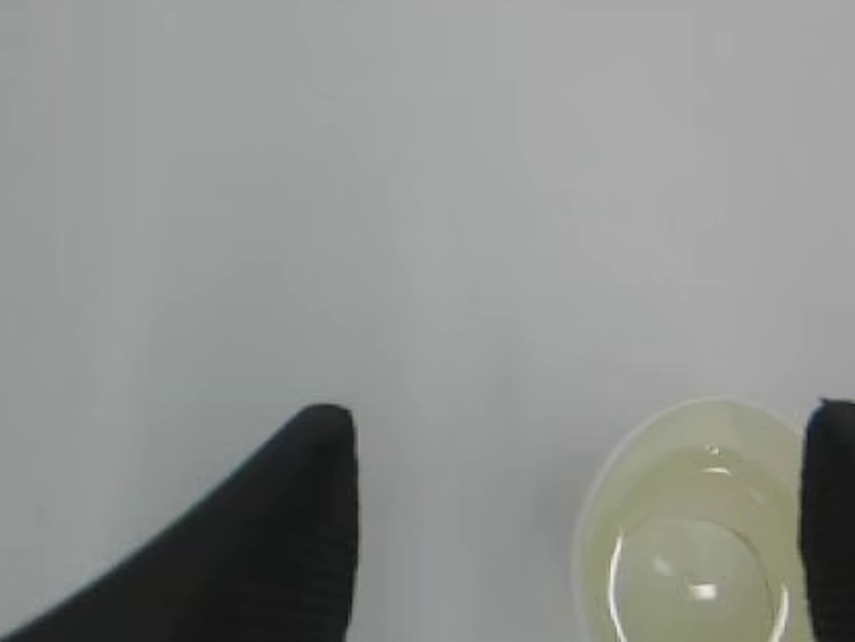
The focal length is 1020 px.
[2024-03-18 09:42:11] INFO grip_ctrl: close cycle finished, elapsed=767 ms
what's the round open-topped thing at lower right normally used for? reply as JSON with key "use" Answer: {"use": "holding liquids or small items"}
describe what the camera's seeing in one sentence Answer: Two dark gripper fingers reach in over a plain pale grey surface, with a pale yellowish-white round container at the lower right, partly hidden by the right finger.
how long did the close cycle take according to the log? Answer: The close cycle took 767 ms.
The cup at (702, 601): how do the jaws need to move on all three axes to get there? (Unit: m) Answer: The TCP reaches the cup at (702, 601) after a tool-frame translation of 0.041 m right, 0.153 m down and 0.151 m forward.
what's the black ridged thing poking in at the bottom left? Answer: It looks like one of the gripper's fingers.
